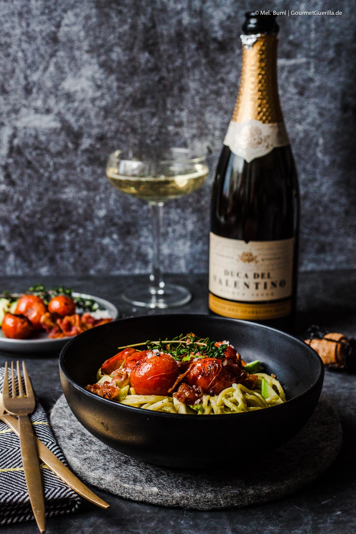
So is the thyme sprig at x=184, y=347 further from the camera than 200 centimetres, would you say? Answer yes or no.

no

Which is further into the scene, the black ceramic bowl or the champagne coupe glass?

Looks like the champagne coupe glass.

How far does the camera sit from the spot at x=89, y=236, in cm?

Close to 113.4 centimetres.

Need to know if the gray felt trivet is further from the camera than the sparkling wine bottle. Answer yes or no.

no

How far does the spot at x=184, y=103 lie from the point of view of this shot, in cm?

Roughly 107.6 centimetres from the viewpoint.

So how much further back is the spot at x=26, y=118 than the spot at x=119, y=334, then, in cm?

About 35.3 centimetres further away.

